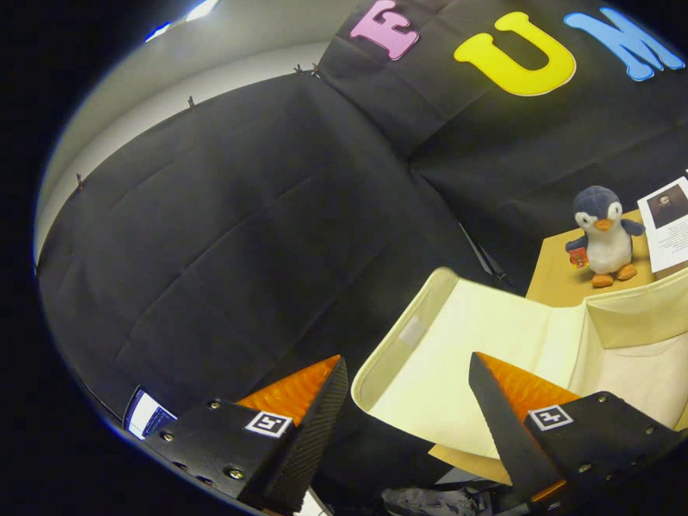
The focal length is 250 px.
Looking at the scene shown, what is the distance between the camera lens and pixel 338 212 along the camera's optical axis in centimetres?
80.2

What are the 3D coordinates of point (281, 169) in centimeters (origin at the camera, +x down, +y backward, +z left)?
(-32.1, -76.6, 21.7)

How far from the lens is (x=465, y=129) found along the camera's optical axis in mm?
674

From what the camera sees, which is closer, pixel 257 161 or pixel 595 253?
pixel 595 253

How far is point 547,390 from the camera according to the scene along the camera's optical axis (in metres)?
0.070

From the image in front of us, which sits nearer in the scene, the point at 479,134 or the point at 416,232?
the point at 479,134

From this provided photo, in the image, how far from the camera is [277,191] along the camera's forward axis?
74.9 centimetres

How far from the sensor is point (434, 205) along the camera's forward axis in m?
0.914

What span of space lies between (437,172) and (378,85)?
481mm

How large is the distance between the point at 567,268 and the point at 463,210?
52.9 centimetres

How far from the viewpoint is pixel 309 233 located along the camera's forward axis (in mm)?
760

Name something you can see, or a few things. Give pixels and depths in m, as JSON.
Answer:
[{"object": "wooden table", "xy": [553, 281], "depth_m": 0.499}, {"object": "plush penguin", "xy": [603, 234], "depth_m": 0.286}]

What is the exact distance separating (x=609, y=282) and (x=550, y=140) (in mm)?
496

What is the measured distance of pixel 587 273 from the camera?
39.7cm

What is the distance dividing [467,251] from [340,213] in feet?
1.731

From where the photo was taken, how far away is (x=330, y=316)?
73.1 cm

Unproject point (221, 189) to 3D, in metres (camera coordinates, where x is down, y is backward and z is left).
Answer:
(-0.230, -0.689, 0.385)

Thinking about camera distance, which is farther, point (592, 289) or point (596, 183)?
point (596, 183)
